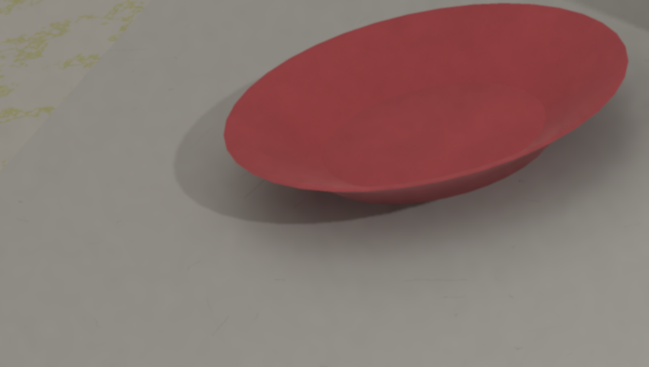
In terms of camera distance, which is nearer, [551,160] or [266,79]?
[551,160]

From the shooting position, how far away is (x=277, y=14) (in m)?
0.98

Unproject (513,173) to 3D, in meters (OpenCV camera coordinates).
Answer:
(0.065, -0.003, 0.801)

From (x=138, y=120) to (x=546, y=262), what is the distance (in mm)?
227

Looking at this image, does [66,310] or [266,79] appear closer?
[66,310]

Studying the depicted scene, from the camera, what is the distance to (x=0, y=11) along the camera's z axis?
340.1 centimetres

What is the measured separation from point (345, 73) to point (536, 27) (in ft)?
0.24

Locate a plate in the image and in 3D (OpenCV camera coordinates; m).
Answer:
(426, 102), at (0.038, -0.030, 0.859)

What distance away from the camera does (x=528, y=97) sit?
843 millimetres

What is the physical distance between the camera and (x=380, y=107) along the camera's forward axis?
86.3 centimetres

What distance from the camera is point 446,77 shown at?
0.87m

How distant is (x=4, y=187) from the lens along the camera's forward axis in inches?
34.77

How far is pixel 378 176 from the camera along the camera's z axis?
2.669ft

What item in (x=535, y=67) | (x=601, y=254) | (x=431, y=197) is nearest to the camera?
(x=601, y=254)

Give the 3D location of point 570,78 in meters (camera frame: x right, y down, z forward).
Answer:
(0.088, -0.038, 0.834)

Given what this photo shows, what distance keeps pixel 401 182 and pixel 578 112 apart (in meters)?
0.07

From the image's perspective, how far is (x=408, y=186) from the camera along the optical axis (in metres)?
0.76

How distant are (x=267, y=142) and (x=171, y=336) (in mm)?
107
